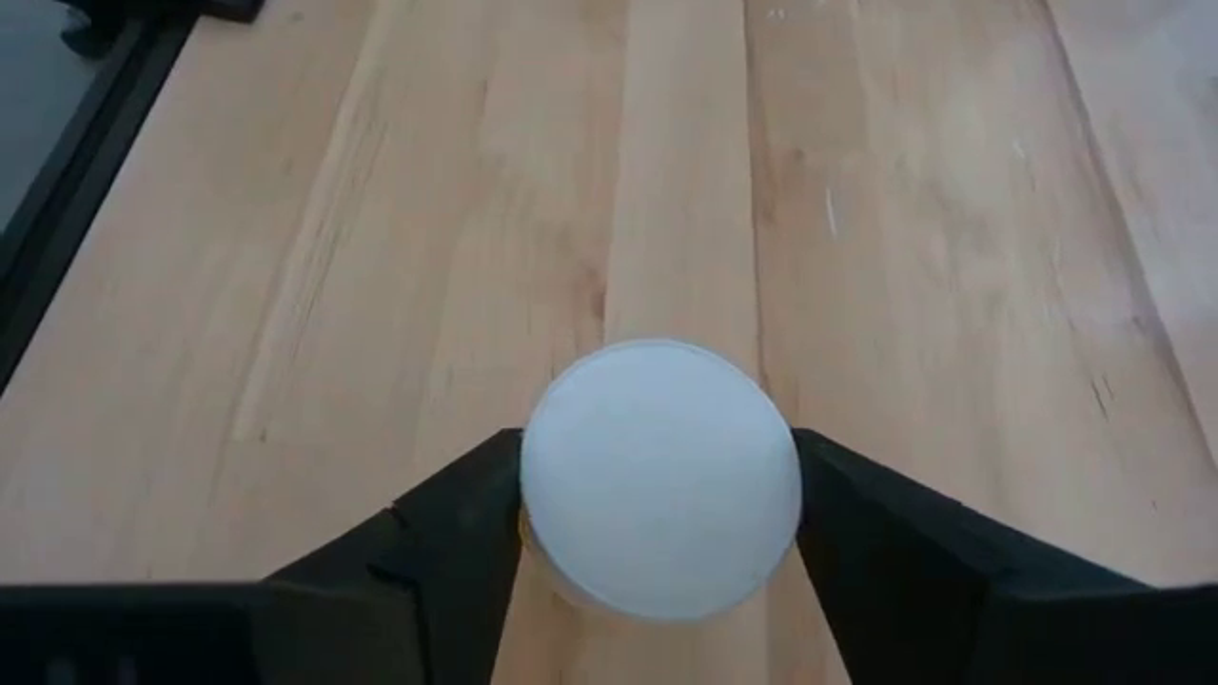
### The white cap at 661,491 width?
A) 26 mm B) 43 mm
B

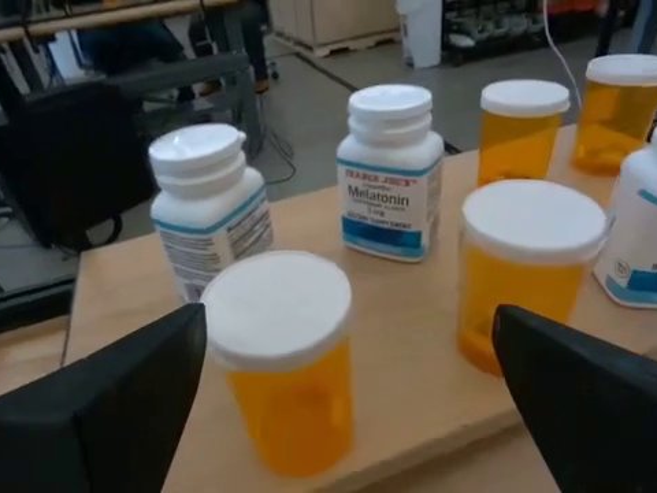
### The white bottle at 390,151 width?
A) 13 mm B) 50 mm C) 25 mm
B

